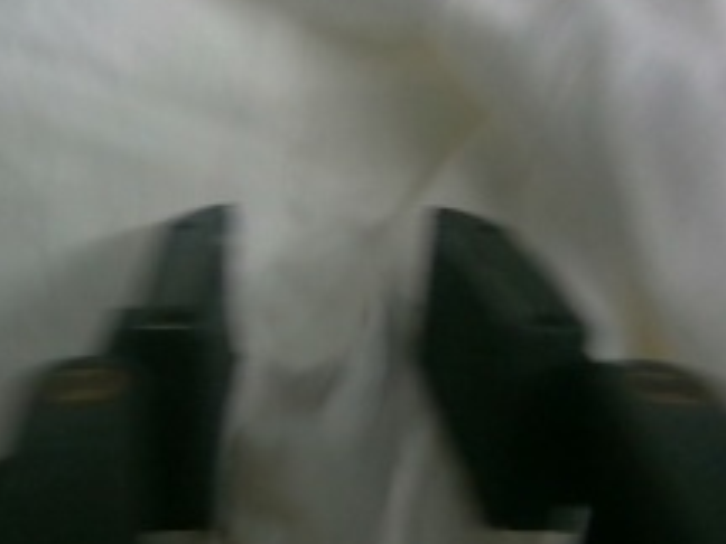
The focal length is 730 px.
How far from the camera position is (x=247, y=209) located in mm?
118

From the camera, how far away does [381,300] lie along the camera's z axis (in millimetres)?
116

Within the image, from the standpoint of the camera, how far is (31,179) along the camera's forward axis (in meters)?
0.10

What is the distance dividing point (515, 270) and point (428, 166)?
0.05m

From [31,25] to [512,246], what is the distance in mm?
81

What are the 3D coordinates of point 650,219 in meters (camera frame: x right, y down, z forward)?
(0.052, -0.010, 0.143)

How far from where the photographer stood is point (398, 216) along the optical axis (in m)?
0.13

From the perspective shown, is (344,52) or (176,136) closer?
(176,136)

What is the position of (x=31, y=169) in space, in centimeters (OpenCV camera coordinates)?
(-4.8, -1.5, 10.1)

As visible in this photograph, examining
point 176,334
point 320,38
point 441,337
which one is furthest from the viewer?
point 320,38

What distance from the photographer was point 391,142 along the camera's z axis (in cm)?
13.9

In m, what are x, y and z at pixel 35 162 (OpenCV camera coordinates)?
(-0.048, -0.016, 0.102)

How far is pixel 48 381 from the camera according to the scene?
0.07 m

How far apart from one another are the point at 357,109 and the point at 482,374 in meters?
0.07

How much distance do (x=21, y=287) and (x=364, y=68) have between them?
79 millimetres

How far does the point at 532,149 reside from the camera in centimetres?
14.5

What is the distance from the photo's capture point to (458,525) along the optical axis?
10.3 cm

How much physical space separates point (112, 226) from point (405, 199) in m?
0.05

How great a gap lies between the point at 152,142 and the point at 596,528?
83 millimetres

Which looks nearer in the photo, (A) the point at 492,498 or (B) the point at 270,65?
(A) the point at 492,498

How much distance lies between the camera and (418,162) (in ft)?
0.46

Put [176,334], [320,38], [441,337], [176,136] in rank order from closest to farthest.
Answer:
[176,334] → [441,337] → [176,136] → [320,38]
